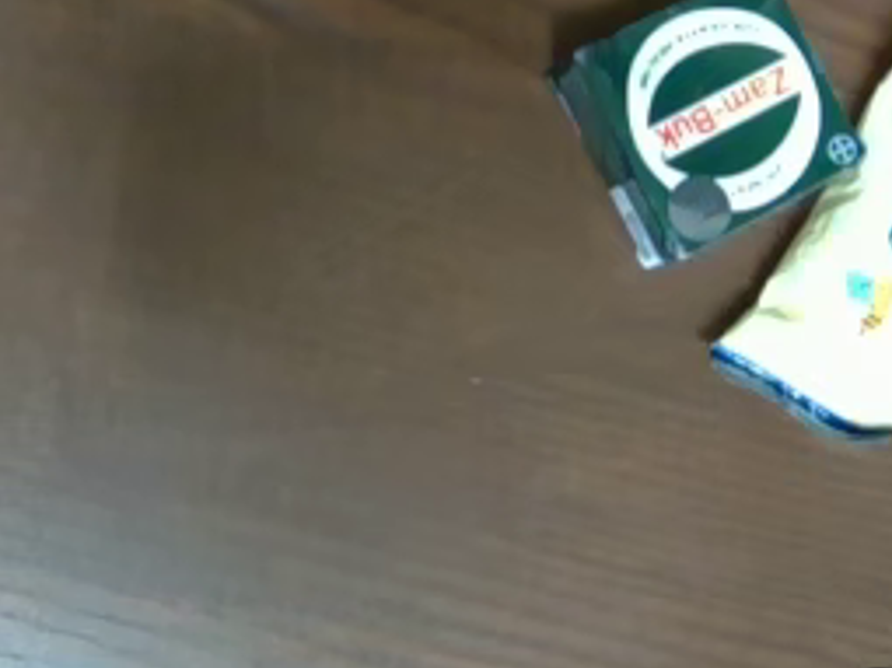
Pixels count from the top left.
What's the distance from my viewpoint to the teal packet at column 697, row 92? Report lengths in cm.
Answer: 30.4 cm.
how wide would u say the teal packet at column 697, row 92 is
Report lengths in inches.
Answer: 2.6 in.
